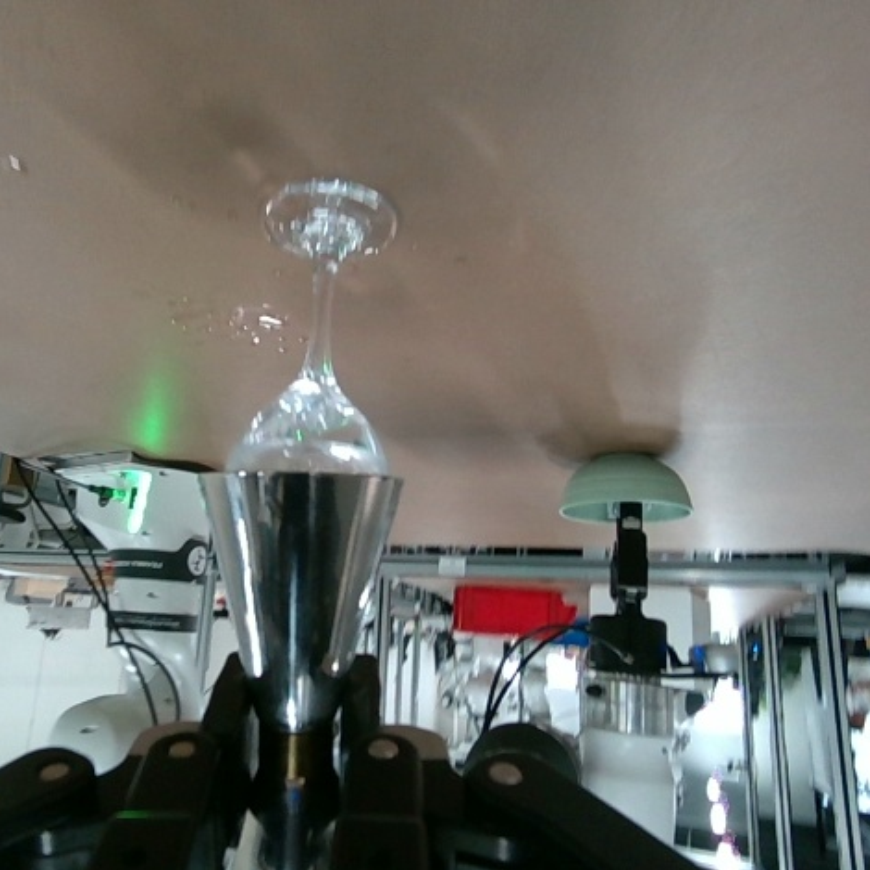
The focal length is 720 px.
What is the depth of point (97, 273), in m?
0.433
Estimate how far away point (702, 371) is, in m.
0.522
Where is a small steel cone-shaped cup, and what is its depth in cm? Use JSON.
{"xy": [298, 537], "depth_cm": 12.7}
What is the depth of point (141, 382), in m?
0.622
